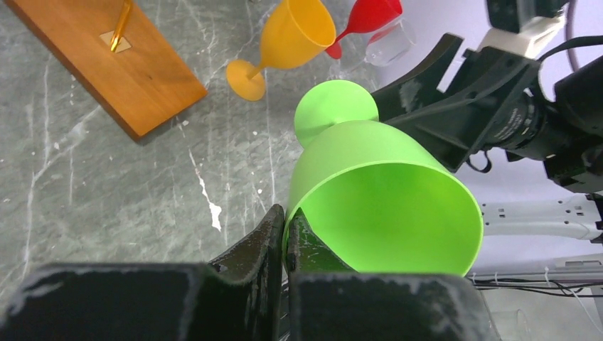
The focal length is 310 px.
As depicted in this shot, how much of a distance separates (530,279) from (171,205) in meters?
0.834

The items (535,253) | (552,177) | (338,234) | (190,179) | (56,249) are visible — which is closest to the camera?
(338,234)

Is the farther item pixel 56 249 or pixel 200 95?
pixel 200 95

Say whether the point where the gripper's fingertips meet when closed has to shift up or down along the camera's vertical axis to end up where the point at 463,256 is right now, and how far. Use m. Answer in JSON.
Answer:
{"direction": "down", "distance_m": 0.021}

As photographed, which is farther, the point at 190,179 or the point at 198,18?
the point at 198,18

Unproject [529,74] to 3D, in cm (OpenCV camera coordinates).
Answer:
(16.7, -7.2, 22.1)

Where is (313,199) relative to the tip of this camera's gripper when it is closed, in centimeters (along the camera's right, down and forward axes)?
(1.4, 0.0, 4.6)

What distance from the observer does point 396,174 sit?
186mm

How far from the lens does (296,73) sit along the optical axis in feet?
1.963

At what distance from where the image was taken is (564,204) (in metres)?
0.488

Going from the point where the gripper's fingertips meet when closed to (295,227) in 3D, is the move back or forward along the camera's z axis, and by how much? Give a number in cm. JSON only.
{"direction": "back", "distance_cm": 4.0}

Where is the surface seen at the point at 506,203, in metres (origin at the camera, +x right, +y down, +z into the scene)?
(0.354, 0.054, 0.523)

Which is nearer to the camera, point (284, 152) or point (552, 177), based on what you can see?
point (552, 177)

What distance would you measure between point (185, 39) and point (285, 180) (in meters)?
0.260

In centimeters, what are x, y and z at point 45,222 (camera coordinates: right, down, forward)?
(-23.8, 4.6, 28.4)

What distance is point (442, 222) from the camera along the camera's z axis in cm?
15.4

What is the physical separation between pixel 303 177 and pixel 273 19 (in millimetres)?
323

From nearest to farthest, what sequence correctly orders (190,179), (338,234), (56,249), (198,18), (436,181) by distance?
(436,181)
(338,234)
(56,249)
(190,179)
(198,18)

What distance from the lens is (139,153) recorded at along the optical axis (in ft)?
1.173

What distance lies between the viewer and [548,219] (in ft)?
1.594

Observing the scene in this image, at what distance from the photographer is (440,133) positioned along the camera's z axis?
0.827ft

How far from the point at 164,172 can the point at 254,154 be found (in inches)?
5.53

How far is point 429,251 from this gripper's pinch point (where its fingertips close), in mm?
76

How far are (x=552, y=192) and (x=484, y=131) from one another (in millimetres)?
618

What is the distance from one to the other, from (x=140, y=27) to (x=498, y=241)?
2.883ft

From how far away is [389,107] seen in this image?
300 mm

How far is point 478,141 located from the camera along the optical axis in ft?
0.816
